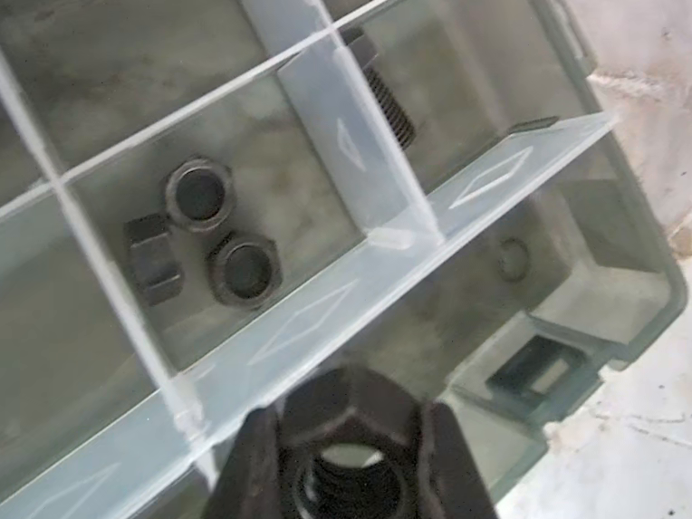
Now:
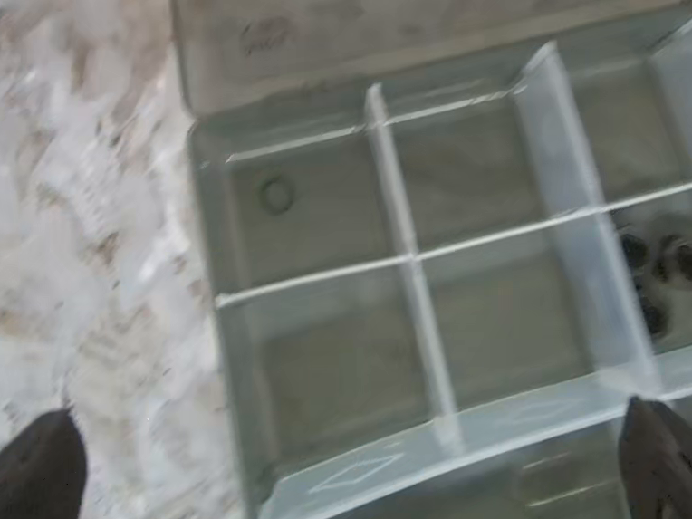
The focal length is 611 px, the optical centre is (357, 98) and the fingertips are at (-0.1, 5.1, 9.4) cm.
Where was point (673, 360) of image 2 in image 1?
[268, 329]
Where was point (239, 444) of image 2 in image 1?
out of view
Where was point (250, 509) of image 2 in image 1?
out of view
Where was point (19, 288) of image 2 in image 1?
out of view
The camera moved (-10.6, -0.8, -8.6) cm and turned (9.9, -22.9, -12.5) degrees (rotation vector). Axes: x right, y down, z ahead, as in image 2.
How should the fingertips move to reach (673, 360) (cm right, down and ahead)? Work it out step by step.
Match in image 1: (268, 329)
Lens distortion: small
Without the rotation = (268, 329) rotated by (-9.9, 22.9, 12.5) degrees = (452, 462)
Shift in x = 452 − 673 = -221 px
Pixels from centre = 452 − 357 = 95 px
Depth = (focal length × move right − pixels from centre × move ahead) ÷ shift = (611 × (-10.6) − 95 × (-8.6)) ÷ (-221) = (-6476.6 − (-817)) ÷ (-221) = -5659.6 ÷ (-221) = 25.6 cm
Right of the camera ≈ 13.3 cm
Down from the camera ≈ 10.2 cm
Offset = (right, down, depth) − fingertips = (13.3, 10.2, 25.6) − (-0.1, 5.1, 9.4) = (13.4, 5.1, 16.2) cm
Would the fingertips close on that exact spot? no
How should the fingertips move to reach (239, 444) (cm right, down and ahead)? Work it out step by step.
Match in image 1: out of view, so can't triangulate
Depth by eye ≈ 22.5 cm
Right of the camera ≈ -4.3 cm
Down from the camera ≈ 11.9 cm
Offset = (right, down, depth) − fingertips = (-4.3, 11.9, 22.5) − (-0.1, 5.1, 9.4) = (-4.2, 6.8, 13.1) cm
Would the fingertips close on that exact spot? no
